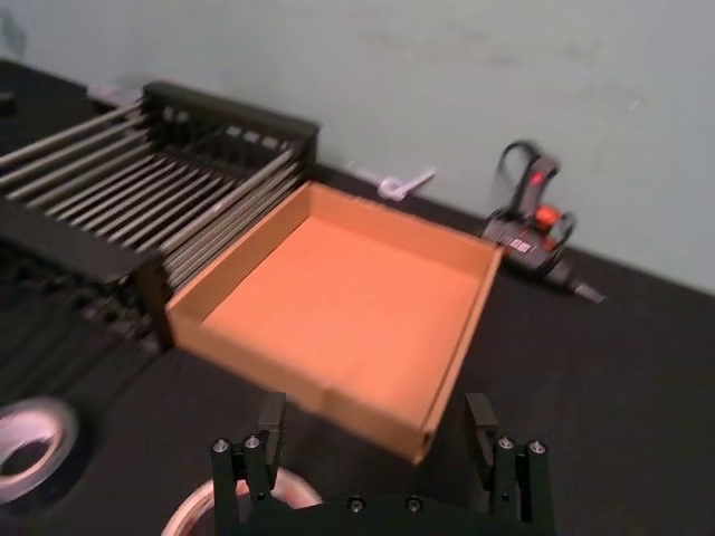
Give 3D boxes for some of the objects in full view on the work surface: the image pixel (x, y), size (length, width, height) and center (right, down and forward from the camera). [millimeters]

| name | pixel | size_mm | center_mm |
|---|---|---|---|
| cardboard box | [365, 314] | [204, 202, 38] | [-6, 19, 358] |

